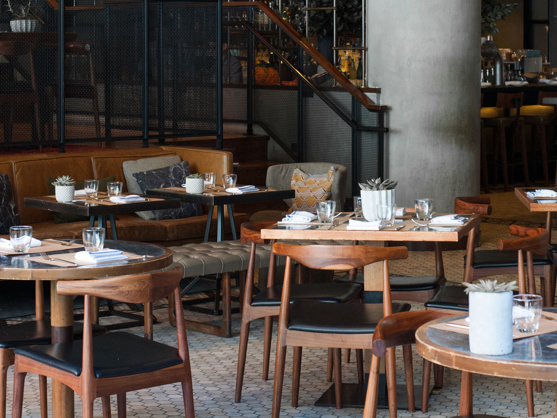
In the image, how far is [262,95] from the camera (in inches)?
379

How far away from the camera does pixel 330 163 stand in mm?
7778

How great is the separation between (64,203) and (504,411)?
9.58ft

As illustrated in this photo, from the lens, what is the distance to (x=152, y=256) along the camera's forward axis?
3678mm

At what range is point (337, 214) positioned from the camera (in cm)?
474

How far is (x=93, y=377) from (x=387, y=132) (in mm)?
5995

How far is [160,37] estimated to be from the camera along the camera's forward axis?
313 inches

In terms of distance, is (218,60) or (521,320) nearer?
(521,320)

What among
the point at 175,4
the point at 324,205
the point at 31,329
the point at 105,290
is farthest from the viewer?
the point at 175,4

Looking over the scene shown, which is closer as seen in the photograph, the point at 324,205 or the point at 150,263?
the point at 150,263

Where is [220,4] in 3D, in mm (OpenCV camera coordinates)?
(-494, -1741, 8153)

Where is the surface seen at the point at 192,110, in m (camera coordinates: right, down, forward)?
(-0.74, -0.84, 8.22)

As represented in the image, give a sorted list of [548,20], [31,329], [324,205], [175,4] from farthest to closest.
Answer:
[548,20] > [175,4] > [324,205] > [31,329]

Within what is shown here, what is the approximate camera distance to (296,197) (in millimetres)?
7359

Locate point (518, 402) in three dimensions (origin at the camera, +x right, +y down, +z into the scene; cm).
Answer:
(104, 84, 416)

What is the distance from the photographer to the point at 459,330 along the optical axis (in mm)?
2498

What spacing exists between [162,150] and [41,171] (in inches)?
48.5

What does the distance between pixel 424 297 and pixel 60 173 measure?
3442 millimetres

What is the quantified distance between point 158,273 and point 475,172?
19.3 ft

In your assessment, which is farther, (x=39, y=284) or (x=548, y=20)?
(x=548, y=20)

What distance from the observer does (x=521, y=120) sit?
38.4 ft

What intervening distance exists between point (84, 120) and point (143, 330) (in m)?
2.66

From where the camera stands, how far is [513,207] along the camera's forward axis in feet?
34.4
